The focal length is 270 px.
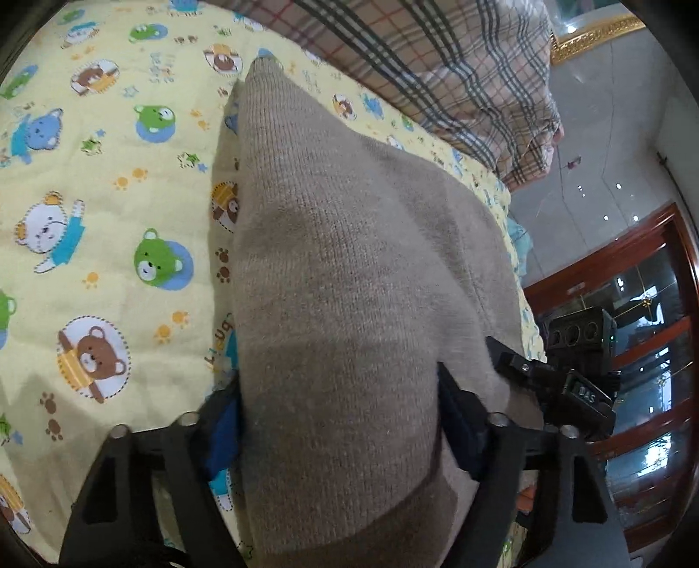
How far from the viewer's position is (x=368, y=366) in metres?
0.09

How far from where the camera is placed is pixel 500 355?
16.2 cm

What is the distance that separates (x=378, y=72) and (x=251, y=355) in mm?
323

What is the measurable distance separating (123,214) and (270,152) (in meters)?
0.07

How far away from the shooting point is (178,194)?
0.11 meters

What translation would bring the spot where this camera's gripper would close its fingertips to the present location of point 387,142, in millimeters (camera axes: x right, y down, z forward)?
(49, -202, 134)

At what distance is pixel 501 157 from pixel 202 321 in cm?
62.0

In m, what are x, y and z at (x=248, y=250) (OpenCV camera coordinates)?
(-0.040, -0.018, 0.108)

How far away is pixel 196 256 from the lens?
0.11 m

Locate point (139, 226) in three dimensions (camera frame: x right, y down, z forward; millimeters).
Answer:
(-89, -29, 91)

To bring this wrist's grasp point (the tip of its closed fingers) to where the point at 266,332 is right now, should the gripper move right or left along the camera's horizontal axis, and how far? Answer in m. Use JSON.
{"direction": "left", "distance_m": 0.028}

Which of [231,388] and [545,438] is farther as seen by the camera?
[231,388]

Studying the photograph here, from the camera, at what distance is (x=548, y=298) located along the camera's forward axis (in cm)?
154.6

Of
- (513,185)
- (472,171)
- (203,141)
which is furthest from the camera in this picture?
(513,185)

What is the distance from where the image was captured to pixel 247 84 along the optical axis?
0.13 metres

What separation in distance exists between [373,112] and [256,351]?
0.29 metres

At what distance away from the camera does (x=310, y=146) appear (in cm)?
11.8

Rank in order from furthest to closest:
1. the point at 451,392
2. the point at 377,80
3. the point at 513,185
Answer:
the point at 513,185, the point at 377,80, the point at 451,392

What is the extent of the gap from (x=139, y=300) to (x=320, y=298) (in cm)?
7.5

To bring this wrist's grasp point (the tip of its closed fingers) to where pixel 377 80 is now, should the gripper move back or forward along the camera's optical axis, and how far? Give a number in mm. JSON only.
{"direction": "forward", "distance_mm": 115}

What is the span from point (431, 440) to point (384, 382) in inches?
1.32

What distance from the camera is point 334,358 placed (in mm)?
88

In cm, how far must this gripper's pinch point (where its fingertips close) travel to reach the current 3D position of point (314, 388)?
4.6

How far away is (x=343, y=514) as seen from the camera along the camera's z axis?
73 mm

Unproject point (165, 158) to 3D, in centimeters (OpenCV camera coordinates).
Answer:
(-8.9, -6.7, 10.1)

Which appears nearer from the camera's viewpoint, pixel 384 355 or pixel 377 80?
pixel 384 355
